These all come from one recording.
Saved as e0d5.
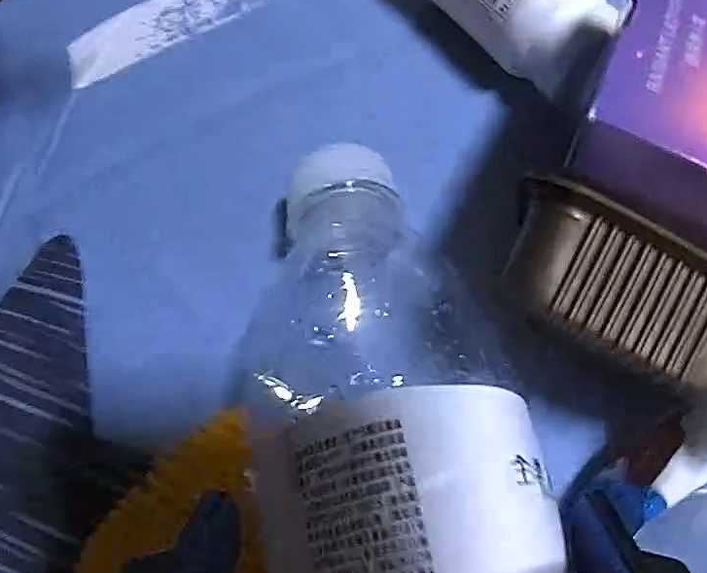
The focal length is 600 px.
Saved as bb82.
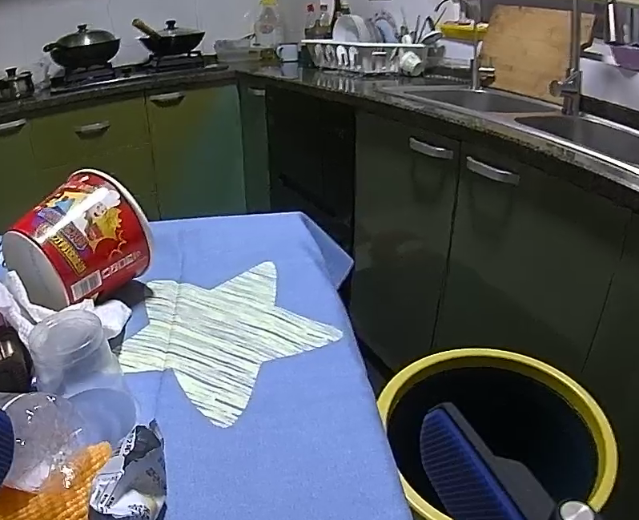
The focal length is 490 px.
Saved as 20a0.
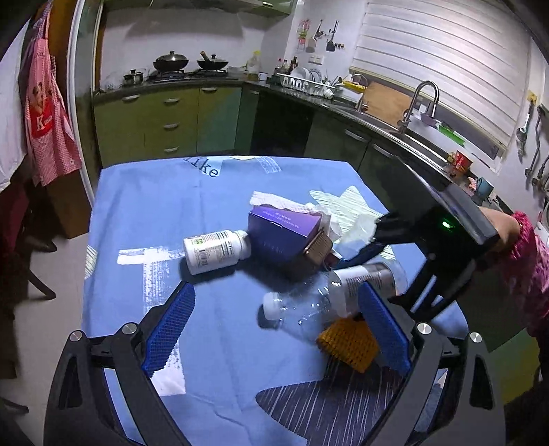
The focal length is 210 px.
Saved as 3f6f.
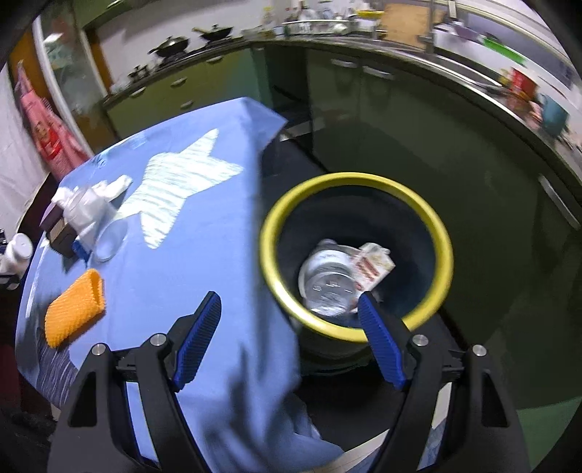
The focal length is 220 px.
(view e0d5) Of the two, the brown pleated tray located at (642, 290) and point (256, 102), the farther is point (256, 102).
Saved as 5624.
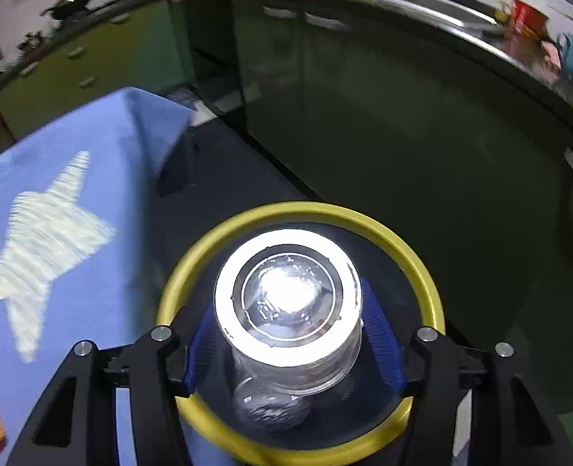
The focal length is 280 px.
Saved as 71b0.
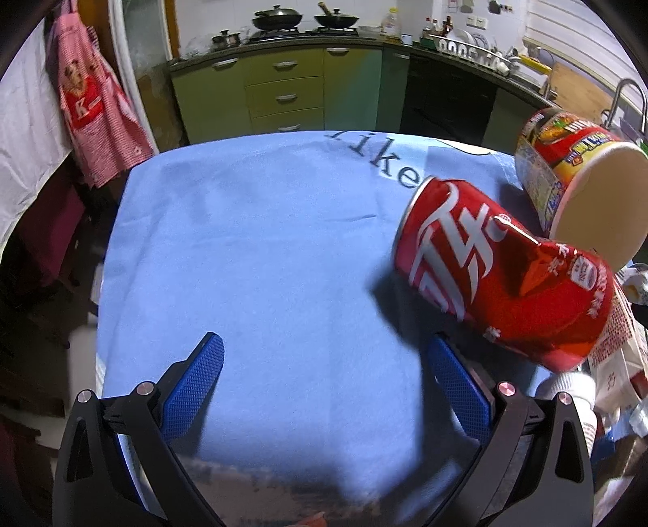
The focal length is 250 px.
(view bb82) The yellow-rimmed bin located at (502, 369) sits 485 mm from the camera.
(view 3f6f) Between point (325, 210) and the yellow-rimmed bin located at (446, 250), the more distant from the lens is point (325, 210).
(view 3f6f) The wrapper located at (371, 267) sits 329 mm from the camera.
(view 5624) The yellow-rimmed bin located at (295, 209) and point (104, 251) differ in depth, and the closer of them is point (104, 251).
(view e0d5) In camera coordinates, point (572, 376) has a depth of 154 mm.
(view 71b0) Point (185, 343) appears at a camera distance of 114 mm.
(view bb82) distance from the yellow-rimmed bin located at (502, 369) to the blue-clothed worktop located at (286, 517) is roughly 305 mm
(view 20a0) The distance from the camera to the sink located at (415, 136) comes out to 1125 mm.
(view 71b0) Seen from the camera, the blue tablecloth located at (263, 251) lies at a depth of 147 mm.
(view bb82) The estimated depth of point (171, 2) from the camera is 2110 mm.
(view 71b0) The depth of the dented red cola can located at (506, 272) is 70 mm.
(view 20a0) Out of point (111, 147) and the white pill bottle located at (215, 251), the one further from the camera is point (111, 147).
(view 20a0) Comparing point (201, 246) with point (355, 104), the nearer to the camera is point (201, 246).
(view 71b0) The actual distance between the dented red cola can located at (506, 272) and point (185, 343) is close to 150 mm.
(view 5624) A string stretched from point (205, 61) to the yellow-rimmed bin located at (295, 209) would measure 1302 mm.
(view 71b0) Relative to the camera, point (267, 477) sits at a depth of 78 mm.
